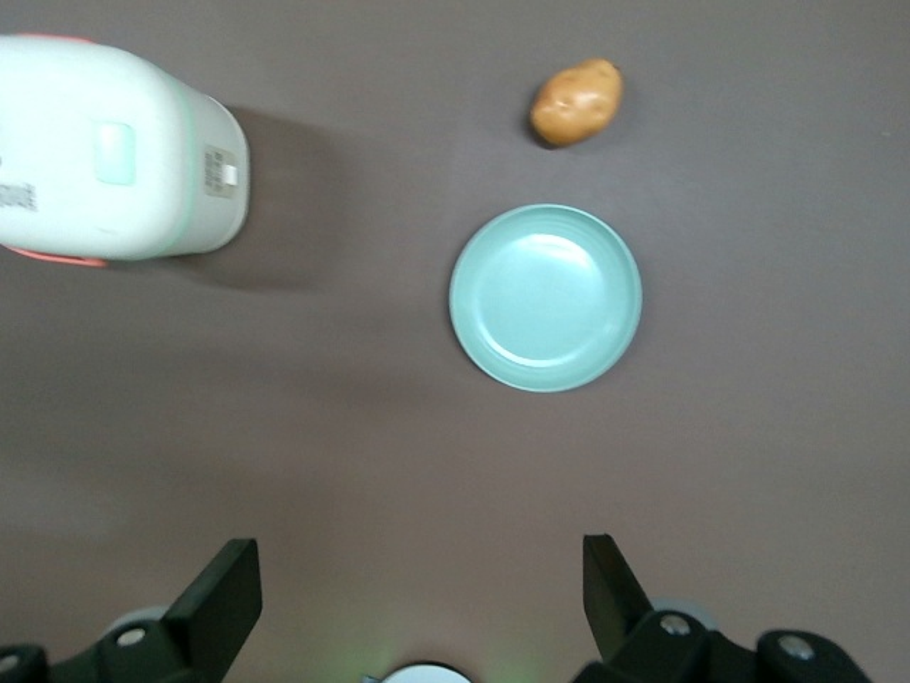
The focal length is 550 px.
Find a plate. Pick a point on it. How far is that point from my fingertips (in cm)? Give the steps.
Where the fingertips would meet: at (427, 530), depth ≈ 15.5 cm
Plate: at (545, 292), depth ≈ 58.8 cm
Ahead = object depth − fingertip depth = 58.8 − 15.5 = 43.3 cm
Right of the fingertips ≈ 9.9 cm
Down from the fingertips ≈ -10.7 cm
Straight-line distance = √(ahead² + right² + down²) = √(43.3² + 9.9² + (-10.7)²) = 45.7 cm
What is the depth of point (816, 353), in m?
0.596
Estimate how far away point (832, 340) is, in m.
0.593
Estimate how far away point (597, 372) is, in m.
0.589
